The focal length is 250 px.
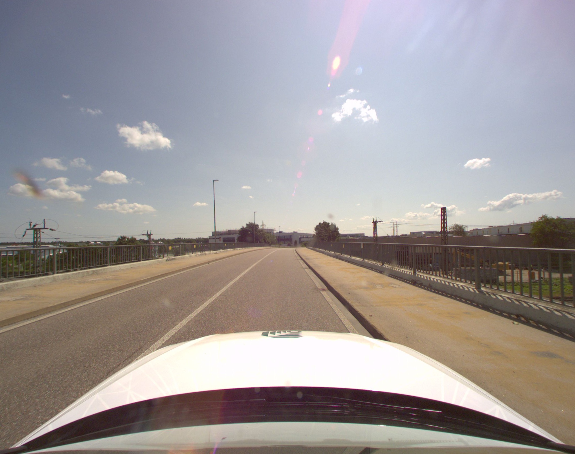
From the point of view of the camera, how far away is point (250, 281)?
886cm

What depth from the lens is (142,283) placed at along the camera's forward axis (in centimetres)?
839

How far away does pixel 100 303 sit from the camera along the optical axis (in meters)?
5.79

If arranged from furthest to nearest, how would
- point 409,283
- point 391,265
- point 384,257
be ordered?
point 384,257 → point 391,265 → point 409,283

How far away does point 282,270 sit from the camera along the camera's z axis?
12196 millimetres

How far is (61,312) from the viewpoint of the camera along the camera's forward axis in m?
5.01

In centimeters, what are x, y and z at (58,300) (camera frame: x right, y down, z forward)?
(-535, 170, 545)

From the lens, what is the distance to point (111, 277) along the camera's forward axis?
8828mm

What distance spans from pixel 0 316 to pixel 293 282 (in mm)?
6948

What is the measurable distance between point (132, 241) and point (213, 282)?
242 feet

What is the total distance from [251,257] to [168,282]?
1298cm

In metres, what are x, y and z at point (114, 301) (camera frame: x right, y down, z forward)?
(-4.37, 1.86, 5.95)

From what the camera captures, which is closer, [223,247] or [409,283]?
[409,283]

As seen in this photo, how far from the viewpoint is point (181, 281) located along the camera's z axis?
352 inches

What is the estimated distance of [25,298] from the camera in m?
5.66

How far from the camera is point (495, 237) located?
75.9 meters

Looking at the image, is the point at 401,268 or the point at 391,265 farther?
the point at 391,265

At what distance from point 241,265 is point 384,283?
8.94m

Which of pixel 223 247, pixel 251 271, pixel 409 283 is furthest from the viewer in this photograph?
pixel 223 247

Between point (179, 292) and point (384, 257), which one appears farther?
point (384, 257)

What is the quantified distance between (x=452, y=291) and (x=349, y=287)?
94.1 inches

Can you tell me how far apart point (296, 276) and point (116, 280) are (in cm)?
659

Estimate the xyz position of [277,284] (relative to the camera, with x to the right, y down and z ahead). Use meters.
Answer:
(-0.34, 1.90, 8.09)
